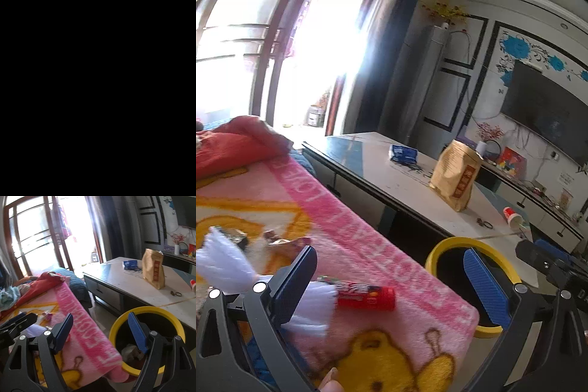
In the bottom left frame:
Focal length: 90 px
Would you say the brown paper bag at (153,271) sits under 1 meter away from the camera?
yes

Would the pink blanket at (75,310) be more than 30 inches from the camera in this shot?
no

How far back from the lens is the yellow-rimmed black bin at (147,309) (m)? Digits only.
0.337

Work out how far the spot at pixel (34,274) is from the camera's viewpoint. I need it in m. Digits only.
1.400

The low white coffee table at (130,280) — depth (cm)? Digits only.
71.8

